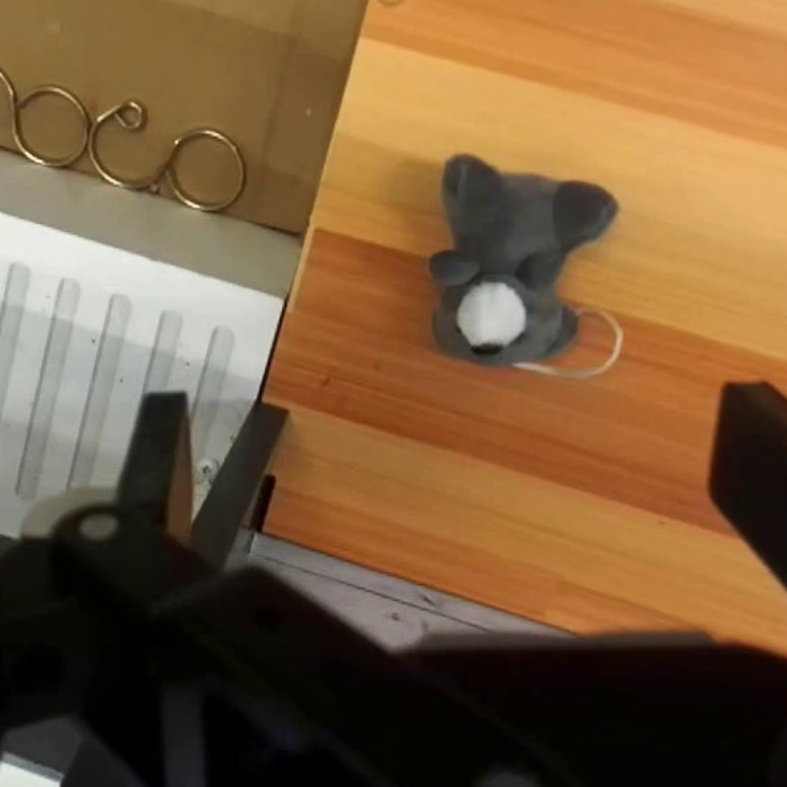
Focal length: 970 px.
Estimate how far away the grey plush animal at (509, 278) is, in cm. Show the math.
Real size ≈ 5.8 cm
Edge pixels: (490, 365), (534, 174)
Size in the image = √((534 − 490)² + (365 − 174)²) = 196 px
Depth = focal length × real size ÷ size in the image = 970 × 5.8 ÷ 196 = 28.7 cm
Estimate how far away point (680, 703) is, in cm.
8.7
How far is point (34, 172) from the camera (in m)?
0.415
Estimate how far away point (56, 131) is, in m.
0.428
